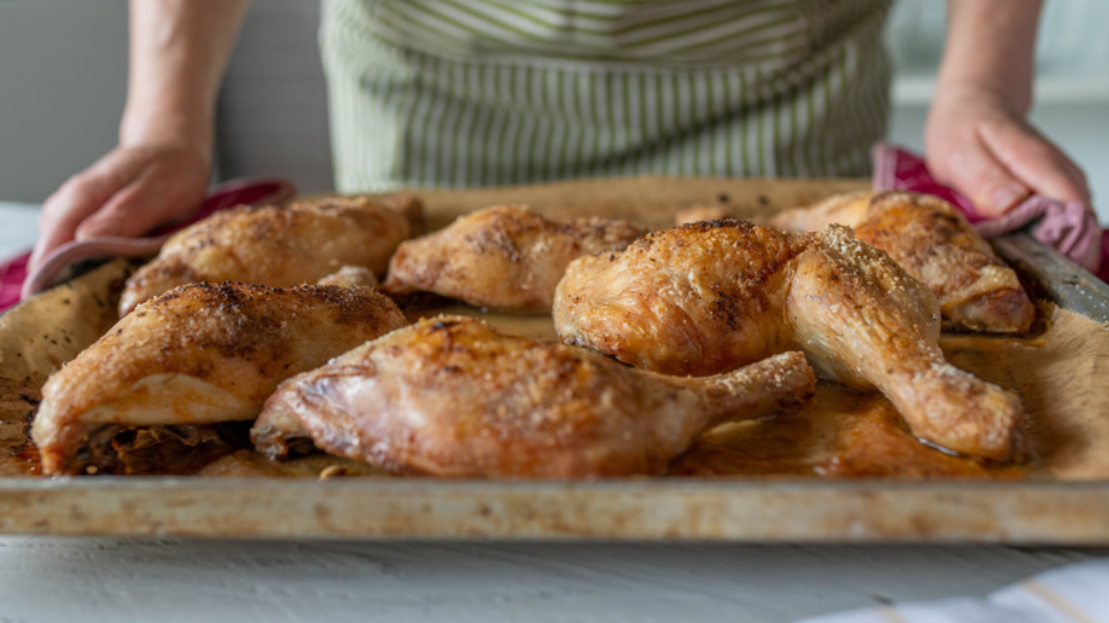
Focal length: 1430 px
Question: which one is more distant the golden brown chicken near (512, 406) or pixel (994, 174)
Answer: It's pixel (994, 174).

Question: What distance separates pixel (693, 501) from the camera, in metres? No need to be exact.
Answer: Around 0.53 m.

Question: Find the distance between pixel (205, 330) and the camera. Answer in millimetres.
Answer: 608 mm.

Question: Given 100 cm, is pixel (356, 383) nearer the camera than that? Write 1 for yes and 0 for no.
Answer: 1

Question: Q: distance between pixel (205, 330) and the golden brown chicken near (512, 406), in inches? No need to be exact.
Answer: 6 in

